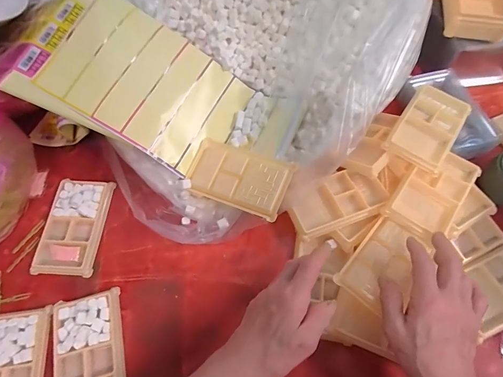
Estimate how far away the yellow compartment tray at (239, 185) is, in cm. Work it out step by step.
Opposite edges: (192, 161), (284, 195)
True span ≈ 12.9 cm
Span in pixels = √((284 − 192)² + (195 − 161)²) = 98 px
Focal length ≈ 310 px
Distance = focal length × true span / span in pixels = 310 × 12.9 / 98 = 40.8 cm
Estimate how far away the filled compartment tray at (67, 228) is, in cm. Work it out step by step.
Opposite edges: (83, 180), (58, 274)
True span ≈ 13.6 cm
Span in pixels = √((83 − 58)² + (274 − 180)²) = 97 px
Distance = focal length × true span / span in pixels = 310 × 13.6 / 97 = 43.5 cm
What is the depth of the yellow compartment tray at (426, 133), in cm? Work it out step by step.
Opposite edges: (446, 93), (410, 161)
True span ≈ 10.9 cm
Span in pixels = √((446 − 410)² + (161 − 93)²) = 77 px
Distance = focal length × true span / span in pixels = 310 × 10.9 / 77 = 43.9 cm
